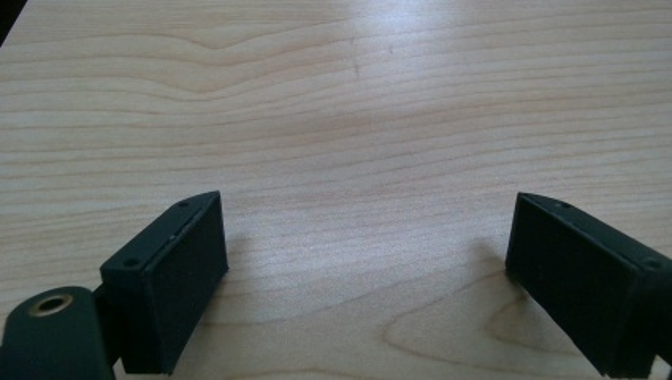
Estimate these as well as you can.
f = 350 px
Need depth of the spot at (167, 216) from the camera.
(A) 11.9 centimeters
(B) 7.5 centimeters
(B) 7.5 centimeters
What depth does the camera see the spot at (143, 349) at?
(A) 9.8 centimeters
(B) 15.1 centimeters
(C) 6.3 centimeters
(C) 6.3 centimeters
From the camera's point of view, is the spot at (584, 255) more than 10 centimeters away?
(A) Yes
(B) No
(B) No
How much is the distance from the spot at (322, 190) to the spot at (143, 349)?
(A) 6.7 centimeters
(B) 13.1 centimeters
(A) 6.7 centimeters
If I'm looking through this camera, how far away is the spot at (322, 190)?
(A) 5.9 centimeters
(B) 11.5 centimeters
(B) 11.5 centimeters
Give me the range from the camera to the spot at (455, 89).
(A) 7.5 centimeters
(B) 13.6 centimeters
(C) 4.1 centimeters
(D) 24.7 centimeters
(B) 13.6 centimeters
